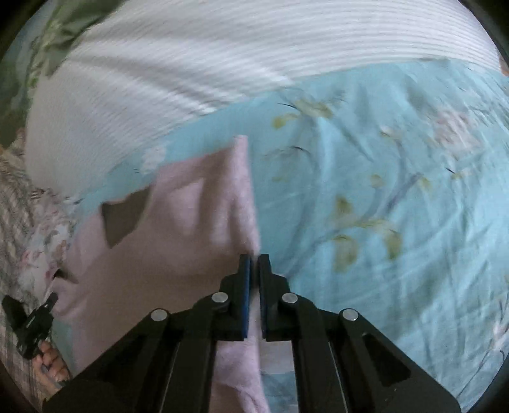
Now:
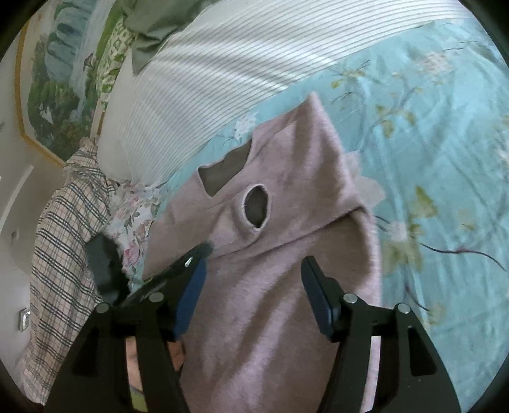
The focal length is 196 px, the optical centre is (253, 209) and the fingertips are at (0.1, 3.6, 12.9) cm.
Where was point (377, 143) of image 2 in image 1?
[317, 274]
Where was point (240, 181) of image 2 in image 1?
[130, 246]
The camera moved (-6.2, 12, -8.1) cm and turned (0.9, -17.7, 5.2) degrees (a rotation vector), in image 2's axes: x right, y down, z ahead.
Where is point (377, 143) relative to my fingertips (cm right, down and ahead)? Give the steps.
Match in image 1: (317, 274)
Lens distortion: too large to triangulate
Estimated depth: about 18.5 cm
Right of the camera: about 14.4 cm
Down from the camera: about -7.7 cm
From the fingertips = (right, down, depth) - fingertips = (14.4, -7.7, 18.5) - (0.1, 3.6, 12.9) = (14.3, -11.3, 5.6) cm
Would the fingertips close on that exact spot? no
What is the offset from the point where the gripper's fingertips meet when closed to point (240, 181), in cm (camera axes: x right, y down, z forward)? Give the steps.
Match in image 1: (130, 246)
Lens distortion: too large to triangulate
Estimated depth: about 35.0 cm
Right of the camera: about -2.5 cm
Down from the camera: about -5.1 cm
From the fingertips = (right, down, depth) - fingertips = (-2.5, -5.1, 35.0) - (0.1, 3.6, 12.9) = (-2.6, -8.7, 22.1) cm
Would the fingertips close on that exact spot? no
